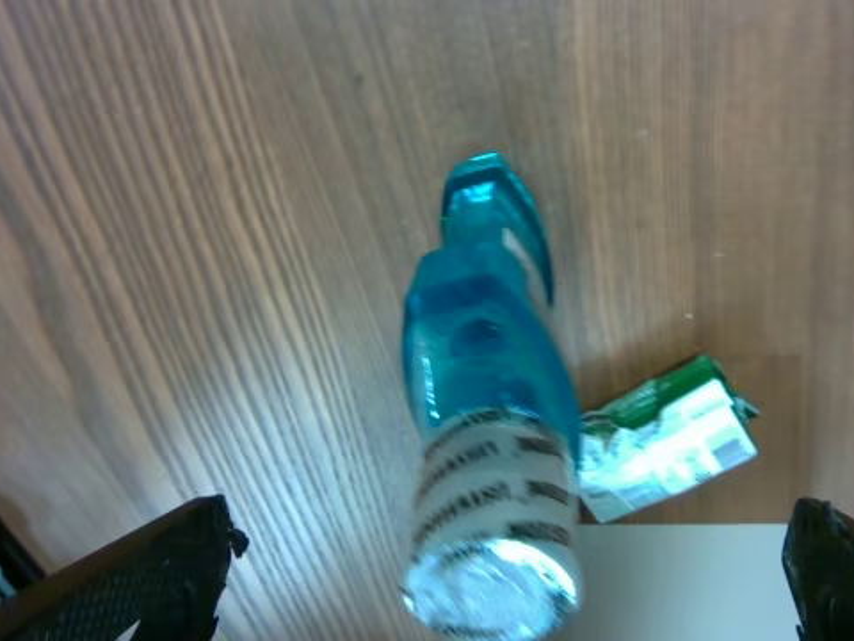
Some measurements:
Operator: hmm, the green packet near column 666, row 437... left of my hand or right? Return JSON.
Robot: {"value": "right"}
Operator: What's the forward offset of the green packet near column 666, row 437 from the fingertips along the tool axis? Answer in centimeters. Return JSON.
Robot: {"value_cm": 14.2}
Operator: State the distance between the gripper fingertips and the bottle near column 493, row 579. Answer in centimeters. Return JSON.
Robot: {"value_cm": 1.0}
